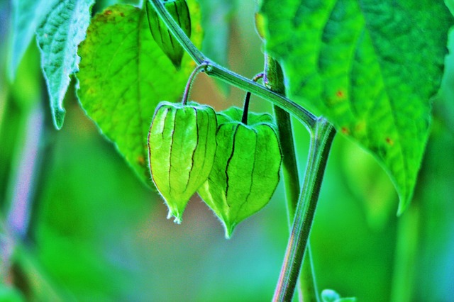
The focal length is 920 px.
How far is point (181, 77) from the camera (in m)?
0.32
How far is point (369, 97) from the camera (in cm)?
22.1
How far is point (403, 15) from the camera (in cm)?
22.6
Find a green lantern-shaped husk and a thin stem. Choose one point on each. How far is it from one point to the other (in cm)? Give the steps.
Green lantern-shaped husk: pixel (242, 168), depth: about 27.2 cm
Thin stem: pixel (191, 80), depth: about 27.7 cm
Offset across the image: about 3.0 cm
Depth offset = 27.7 - 27.2 = 0.5 cm
Straight-line distance = sqrt(offset across the image^2 + depth offset^2) = sqrt(3.0^2 + 0.5^2) = 3.0 cm
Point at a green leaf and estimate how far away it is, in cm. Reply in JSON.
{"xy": [129, 79], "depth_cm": 31.0}
